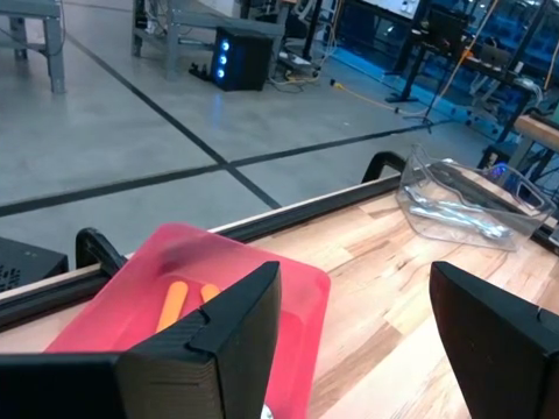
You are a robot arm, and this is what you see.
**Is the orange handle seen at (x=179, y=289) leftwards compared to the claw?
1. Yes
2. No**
1

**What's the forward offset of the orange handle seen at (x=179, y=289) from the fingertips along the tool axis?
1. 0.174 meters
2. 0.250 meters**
2

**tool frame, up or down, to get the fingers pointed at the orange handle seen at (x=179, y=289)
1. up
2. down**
2

